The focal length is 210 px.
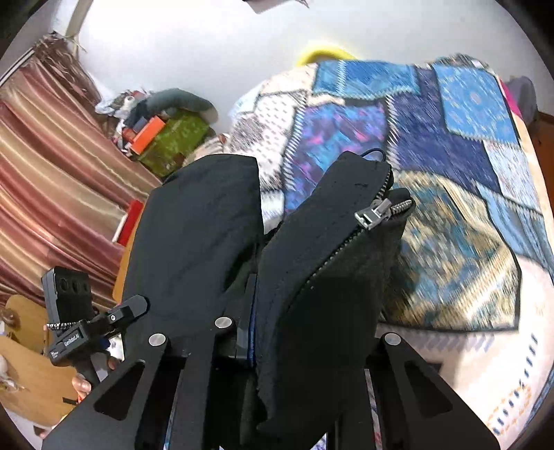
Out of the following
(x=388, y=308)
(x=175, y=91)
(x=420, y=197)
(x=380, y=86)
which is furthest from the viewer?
(x=175, y=91)

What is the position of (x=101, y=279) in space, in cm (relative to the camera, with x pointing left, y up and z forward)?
(137.6, -41.1, 130.6)

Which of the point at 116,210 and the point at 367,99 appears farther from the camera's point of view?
the point at 116,210

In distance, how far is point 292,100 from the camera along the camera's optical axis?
41.6 centimetres

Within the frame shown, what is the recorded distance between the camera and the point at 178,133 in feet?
4.255

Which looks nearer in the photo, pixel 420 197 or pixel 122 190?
pixel 420 197

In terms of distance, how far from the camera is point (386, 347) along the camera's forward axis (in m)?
0.060

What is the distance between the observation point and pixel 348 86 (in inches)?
15.21

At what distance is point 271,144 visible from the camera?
409 millimetres

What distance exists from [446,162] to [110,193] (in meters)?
1.933

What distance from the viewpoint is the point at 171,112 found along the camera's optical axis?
120.1 cm

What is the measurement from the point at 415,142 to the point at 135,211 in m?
1.219

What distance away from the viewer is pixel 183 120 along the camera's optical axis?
1.323 metres

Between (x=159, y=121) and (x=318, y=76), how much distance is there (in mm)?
1147

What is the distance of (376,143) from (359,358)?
0.979 ft

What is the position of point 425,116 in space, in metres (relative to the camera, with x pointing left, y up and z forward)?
(-0.292, 0.212, 0.279)

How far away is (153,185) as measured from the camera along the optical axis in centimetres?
156.9
